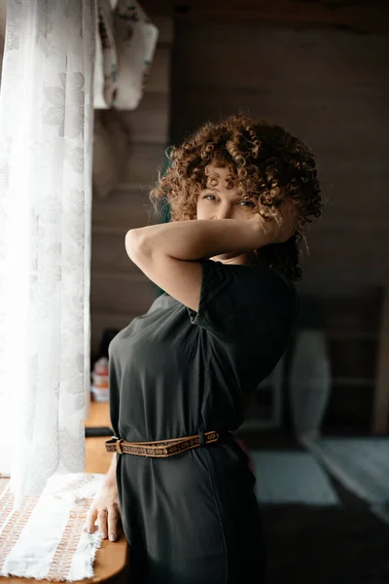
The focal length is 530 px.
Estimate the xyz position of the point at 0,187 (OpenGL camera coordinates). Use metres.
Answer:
(-0.31, 0.17, -0.86)

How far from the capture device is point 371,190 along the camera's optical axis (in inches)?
122

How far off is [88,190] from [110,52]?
1.66 ft

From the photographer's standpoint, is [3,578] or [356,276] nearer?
[3,578]

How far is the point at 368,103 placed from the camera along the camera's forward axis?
2.85 metres

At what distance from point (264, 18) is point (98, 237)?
50.9 inches

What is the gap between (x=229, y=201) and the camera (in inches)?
35.7

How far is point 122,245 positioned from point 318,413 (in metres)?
1.87

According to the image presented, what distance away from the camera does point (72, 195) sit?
3.00 ft

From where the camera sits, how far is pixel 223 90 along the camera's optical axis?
2.71 metres

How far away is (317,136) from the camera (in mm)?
2936

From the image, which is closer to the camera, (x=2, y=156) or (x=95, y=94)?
(x=2, y=156)

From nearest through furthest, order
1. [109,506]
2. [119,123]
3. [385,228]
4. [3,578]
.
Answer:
1. [3,578]
2. [109,506]
3. [119,123]
4. [385,228]

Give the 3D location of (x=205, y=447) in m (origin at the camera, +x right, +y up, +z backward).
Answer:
(0.02, -0.27, -0.92)

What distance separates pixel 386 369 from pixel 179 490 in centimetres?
282

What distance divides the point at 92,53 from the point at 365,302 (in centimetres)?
281

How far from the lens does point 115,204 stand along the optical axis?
232 cm

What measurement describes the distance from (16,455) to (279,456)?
8.44 feet

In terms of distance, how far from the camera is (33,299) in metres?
0.85

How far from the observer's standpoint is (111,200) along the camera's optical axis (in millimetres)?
2320

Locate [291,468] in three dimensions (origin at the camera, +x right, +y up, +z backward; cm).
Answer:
(55, -100, -301)

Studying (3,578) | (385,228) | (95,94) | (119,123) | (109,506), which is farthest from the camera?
(385,228)

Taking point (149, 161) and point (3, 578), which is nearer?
point (3, 578)
